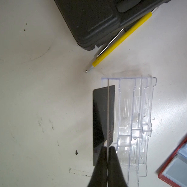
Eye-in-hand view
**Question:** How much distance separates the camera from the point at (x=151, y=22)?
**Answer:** 18.5 centimeters or so.

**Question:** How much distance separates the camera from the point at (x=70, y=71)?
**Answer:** 22.5 centimeters or so.

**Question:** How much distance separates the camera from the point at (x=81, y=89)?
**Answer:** 22.8 centimeters or so.

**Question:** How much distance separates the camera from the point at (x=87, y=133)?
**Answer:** 24.5 centimeters or so.

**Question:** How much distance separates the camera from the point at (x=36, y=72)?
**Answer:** 23.5 centimeters or so.

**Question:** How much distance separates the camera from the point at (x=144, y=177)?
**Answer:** 24.7 centimeters or so.

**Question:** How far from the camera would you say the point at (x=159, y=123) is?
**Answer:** Approximately 21.7 centimeters.

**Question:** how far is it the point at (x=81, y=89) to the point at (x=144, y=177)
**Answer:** Estimated: 25.8 centimeters.

